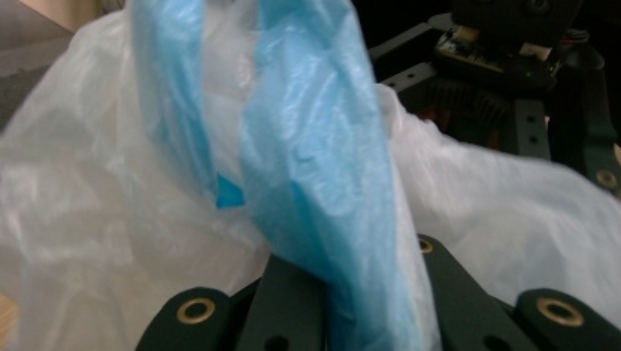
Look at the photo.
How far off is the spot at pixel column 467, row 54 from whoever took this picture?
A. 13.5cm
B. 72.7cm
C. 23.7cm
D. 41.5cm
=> A
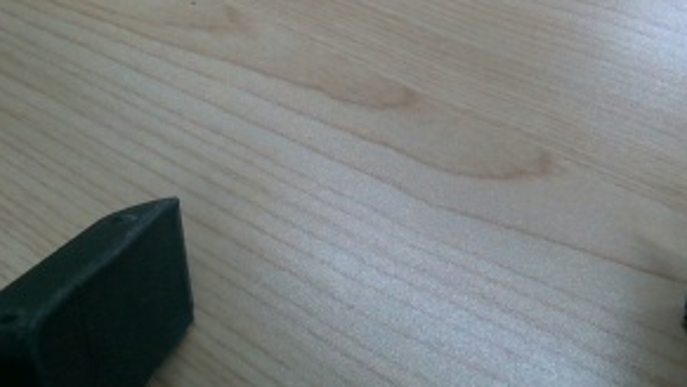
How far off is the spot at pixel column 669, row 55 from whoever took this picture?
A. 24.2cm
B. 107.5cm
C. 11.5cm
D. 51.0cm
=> C
